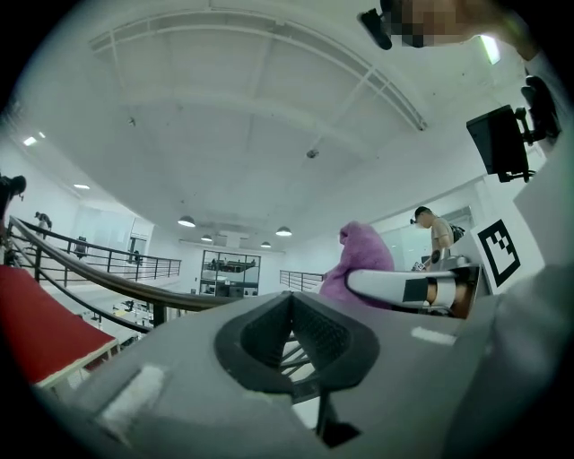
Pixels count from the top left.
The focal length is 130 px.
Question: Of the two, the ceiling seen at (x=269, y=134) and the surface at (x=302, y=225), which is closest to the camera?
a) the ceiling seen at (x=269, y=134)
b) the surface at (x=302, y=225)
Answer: a

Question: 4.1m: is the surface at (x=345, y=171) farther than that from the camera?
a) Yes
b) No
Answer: b

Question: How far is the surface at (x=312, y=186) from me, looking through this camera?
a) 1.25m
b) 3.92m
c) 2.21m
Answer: b

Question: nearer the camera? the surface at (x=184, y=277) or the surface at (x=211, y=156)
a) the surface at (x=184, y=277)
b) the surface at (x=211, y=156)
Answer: b

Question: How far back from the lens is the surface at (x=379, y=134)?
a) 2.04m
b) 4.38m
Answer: a

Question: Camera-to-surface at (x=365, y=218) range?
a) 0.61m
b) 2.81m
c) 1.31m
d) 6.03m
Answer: b

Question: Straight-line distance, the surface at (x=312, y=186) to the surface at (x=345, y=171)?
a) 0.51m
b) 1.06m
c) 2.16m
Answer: b

